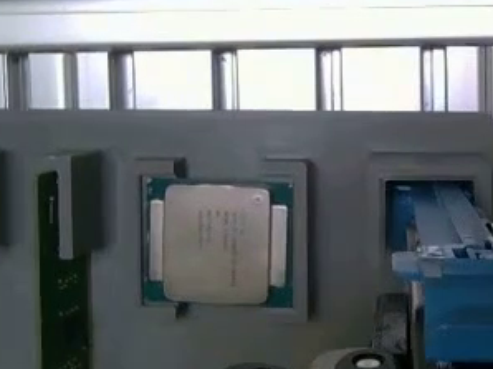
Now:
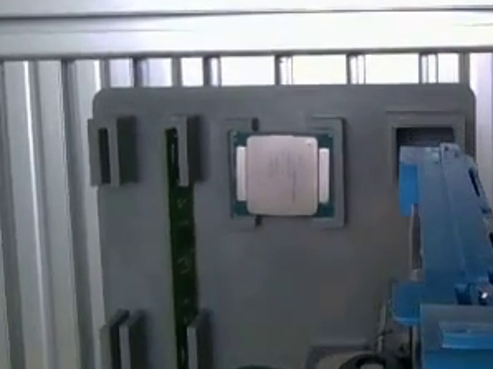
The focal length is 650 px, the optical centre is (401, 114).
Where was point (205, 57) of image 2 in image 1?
[113, 67]
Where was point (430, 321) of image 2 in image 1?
on the gripper
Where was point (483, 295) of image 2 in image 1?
on the gripper
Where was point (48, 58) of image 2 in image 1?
out of view
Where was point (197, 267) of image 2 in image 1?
out of view
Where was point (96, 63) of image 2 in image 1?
out of view
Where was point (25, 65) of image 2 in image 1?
out of view
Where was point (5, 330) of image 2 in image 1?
out of view
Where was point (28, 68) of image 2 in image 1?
out of view
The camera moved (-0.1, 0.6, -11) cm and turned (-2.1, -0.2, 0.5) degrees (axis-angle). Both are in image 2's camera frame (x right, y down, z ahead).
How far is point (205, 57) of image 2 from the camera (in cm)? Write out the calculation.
Same point in image 1: (113, 67)
Lens distortion: small
Without the rotation = (113, 67) rotated by (2.1, 0.2, -0.5) degrees = (114, 46)
Shift in x = 114 − 205 = -91 px
Pixels from centre = 114 − 401 = -287 px
Depth = (focal length × move right − pixels from centre × move ahead) / shift = (650 × (-0.1) − (-287) × (-11)) / (-91) = (-65 − 3157) / (-91) = -3222 / (-91) = 35.4 cm
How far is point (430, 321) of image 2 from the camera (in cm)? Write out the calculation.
Same point in image 1: it moves with the camera, so can't triangulate
Depth by eye ≈ 10.6 cm
